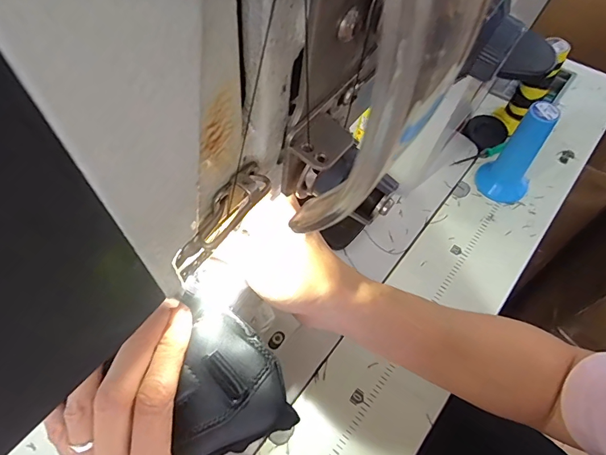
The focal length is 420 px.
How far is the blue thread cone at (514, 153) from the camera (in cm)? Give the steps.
Opposite edges: (558, 109), (485, 196)
Physical size ≈ 13.0 cm
Apparent size = √((558 − 485)² + (196 − 109)²) = 114 px
Depth = focal length × physical size / apparent size = 420 × 13.0 / 114 = 47.9 cm
